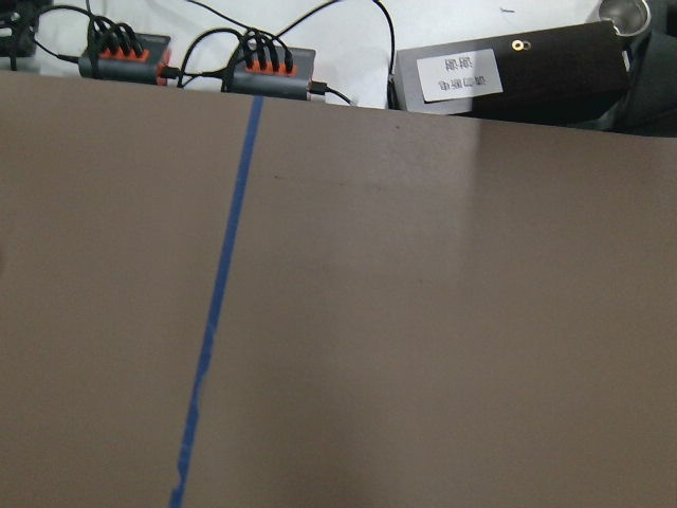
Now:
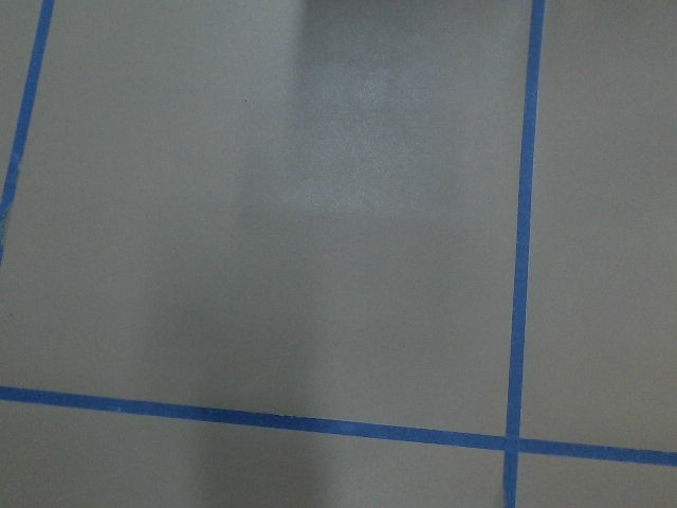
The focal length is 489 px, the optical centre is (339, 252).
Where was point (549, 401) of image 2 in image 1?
out of view
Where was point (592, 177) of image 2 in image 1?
out of view
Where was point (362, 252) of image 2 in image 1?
[535, 433]
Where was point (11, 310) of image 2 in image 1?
[208, 476]
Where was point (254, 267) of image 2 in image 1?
[433, 444]
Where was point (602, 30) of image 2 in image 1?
out of view
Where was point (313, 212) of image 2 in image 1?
[487, 391]
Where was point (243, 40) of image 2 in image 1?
[418, 223]
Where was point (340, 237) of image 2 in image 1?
[513, 418]
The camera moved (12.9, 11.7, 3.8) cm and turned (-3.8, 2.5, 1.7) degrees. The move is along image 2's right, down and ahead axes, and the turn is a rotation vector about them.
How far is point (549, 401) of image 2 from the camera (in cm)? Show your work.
Same point in image 1: out of view, so can't triangulate
Estimated depth ≈ 36.3 cm
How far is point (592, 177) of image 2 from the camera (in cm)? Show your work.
Same point in image 1: out of view, so can't triangulate
Estimated depth ≈ 38.5 cm
